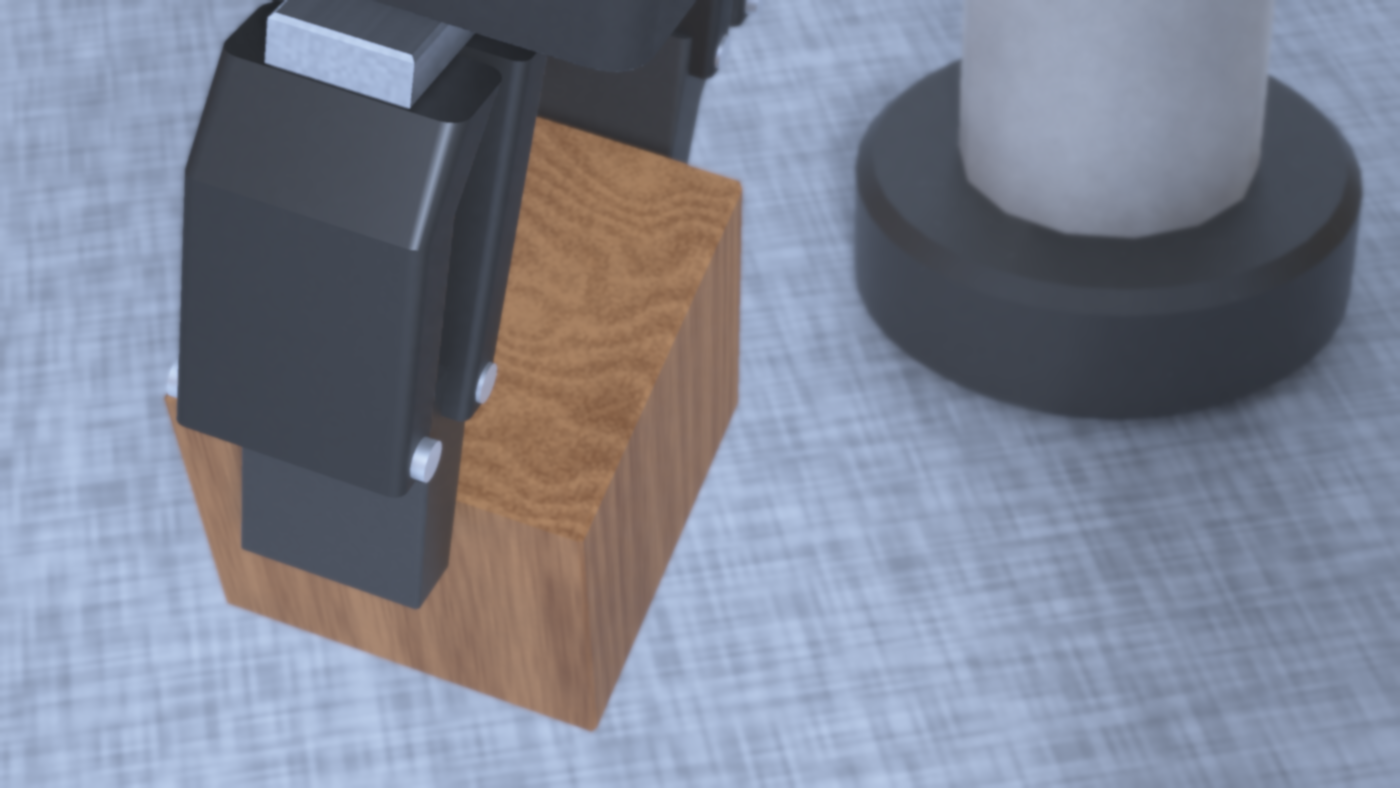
Find the depth of the spot at pixel 70,156. -> About 0.758 m
Compare the depth of the spot at pixel 546,140 and the spot at pixel 1276,437; which is closer to the camera? -> The spot at pixel 546,140
Calculate the distance from the spot at pixel 1186,140 to the spot at pixel 70,156. -> About 0.287 m
From the camera's point of view, is the spot at pixel 1186,140 or the spot at pixel 617,247 farther away? -> The spot at pixel 1186,140
I'd like the distance from the camera to the spot at pixel 239,482. -> About 0.356 m
Could you estimate how far the spot at pixel 608,562 is from the camera? -> About 0.354 m
Tell me how far it is between the spot at pixel 239,482 and the spot at pixel 617,247. -> About 0.053 m
